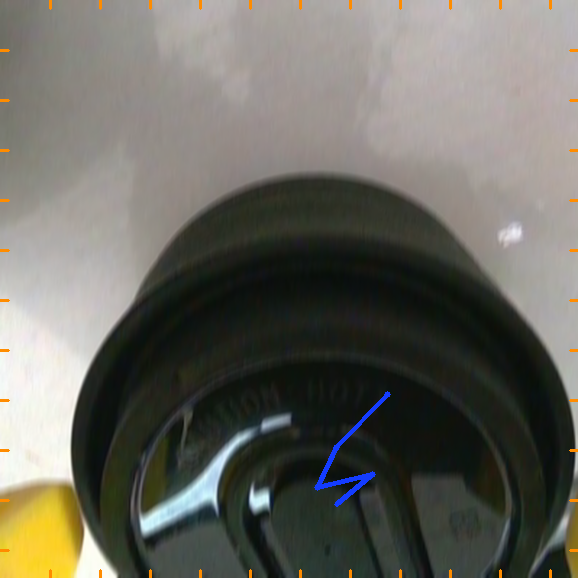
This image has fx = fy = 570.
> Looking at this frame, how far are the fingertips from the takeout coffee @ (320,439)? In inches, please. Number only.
0.6
